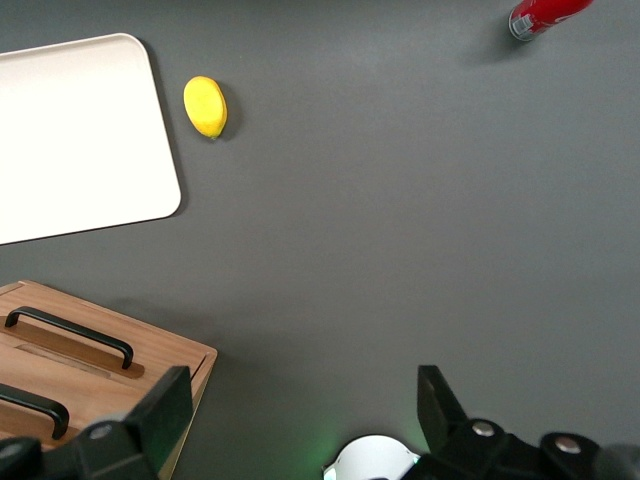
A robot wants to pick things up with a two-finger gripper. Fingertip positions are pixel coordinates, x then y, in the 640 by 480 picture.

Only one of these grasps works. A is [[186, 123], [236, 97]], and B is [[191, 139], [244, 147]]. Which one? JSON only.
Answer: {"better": "A", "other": "slips"}

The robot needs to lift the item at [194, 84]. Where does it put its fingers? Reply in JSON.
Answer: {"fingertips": [[181, 105], [236, 109]]}

